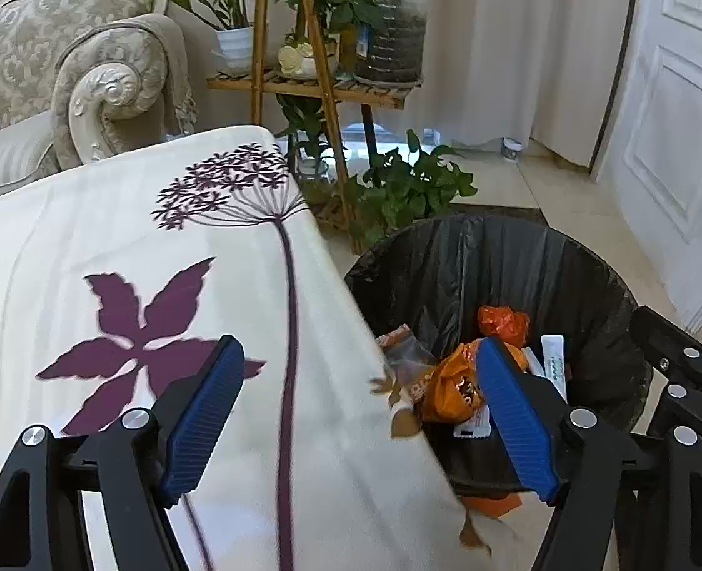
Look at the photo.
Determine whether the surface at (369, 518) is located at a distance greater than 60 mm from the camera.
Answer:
yes
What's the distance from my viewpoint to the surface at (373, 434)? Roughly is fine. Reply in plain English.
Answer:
Somewhere near 152 mm.
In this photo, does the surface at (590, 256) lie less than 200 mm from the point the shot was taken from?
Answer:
no
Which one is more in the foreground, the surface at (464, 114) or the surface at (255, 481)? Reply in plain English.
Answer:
Looks like the surface at (255, 481).
